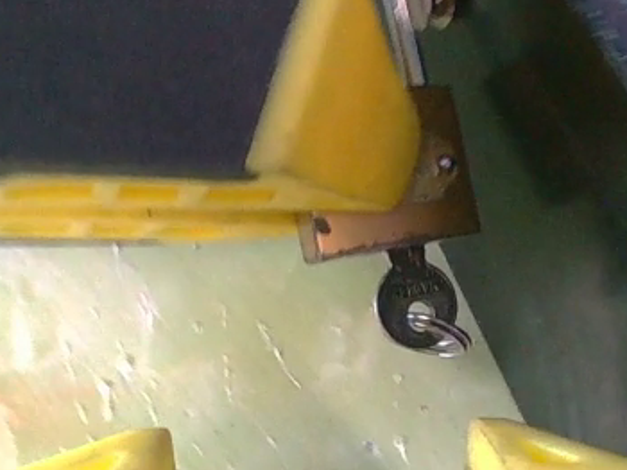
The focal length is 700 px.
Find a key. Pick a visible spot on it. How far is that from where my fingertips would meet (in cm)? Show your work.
Where the fingertips would meet: pixel (320, 457), depth ≈ 9.3 cm
Key: pixel (416, 304), depth ≈ 12.2 cm
Ahead = object depth - fingertip depth = 12.2 - 9.3 = 2.9 cm
Right of the fingertips ≈ 1.7 cm
Down from the fingertips ≈ -1.6 cm
Total distance = √(ahead² + right² + down²) = √(2.9² + 1.7² + (-1.6)²) = 3.7 cm
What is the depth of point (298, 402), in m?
0.15
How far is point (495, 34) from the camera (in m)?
0.12
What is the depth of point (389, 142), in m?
0.10
